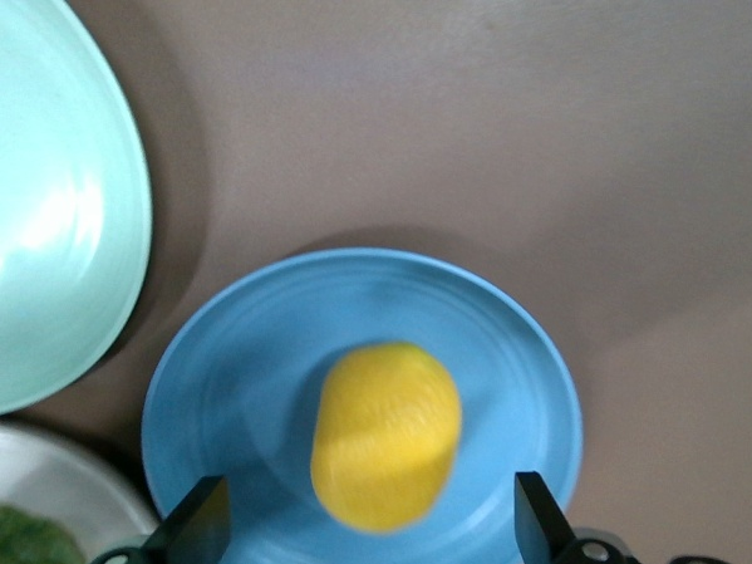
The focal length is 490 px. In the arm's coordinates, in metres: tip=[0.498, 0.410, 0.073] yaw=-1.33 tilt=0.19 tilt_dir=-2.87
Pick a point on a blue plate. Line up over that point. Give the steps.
Blue plate: at (515, 364)
Spot straight below the gripper: (375, 443)
Gap right in the picture: about 0.063 m
Gap up in the picture: about 0.011 m
Picture right, in the arm's axes = (cos(yaw), sin(yaw)) = (cos(-1.33), sin(-1.33)) = (0.238, -0.971)
Picture up, in the arm's axes = (-sin(yaw), cos(yaw)) = (0.971, 0.238)
Move = gap right * picture right + gap up * picture up = 0.063 * (0.238, -0.971) + 0.011 * (0.971, 0.238) = (0.026, -0.059) m
New position = tip + move = (0.498, 0.410) + (0.026, -0.059) = (0.524, 0.351) m
Length of the move = sqrt(0.026^2 + (-0.059)^2) = 0.064 m
Lined up before the move (within 0.02 m)? 0.064 >= 0.02, so no
